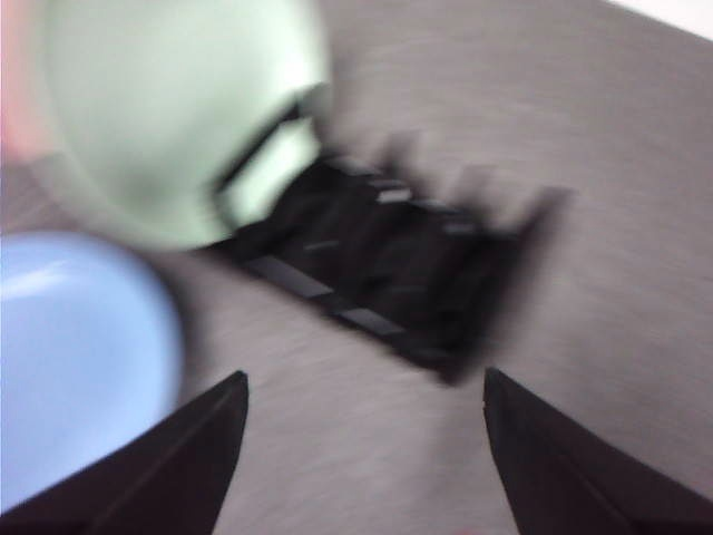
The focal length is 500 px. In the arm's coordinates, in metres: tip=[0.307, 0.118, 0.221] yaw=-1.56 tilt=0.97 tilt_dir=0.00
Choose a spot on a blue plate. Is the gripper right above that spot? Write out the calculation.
Blue plate: at (90, 356)
Spot straight below the gripper: (357, 513)
Gap right in the picture ~ -0.168 m
Gap up in the picture ~ 0.084 m
Picture right, in the arm's axes = (cos(yaw), sin(yaw)) = (cos(-1.56), sin(-1.56)) = (0.011, -1.000)
Picture up, in the arm's axes = (-sin(yaw), cos(yaw)) = (1.000, 0.011)
Move = gap right * picture right + gap up * picture up = -0.168 * (0.011, -1.000) + 0.084 * (1.000, 0.011) = (0.082, 0.169) m
Goal = tip + move = (0.307, 0.118) + (0.082, 0.169) = (0.389, 0.287) m
Distance to move = sqrt(0.082**2 + 0.169**2) = 0.188 m
Lined up (within 0.02 m)? 0.188 >= 0.02, so no
